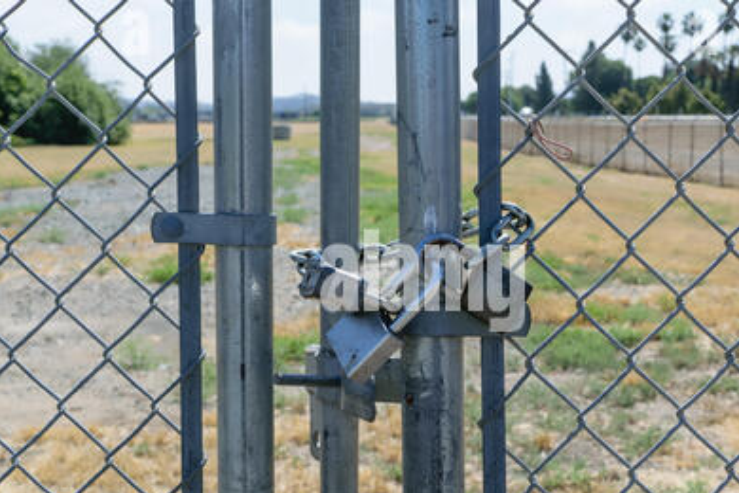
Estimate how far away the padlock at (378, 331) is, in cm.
98.9
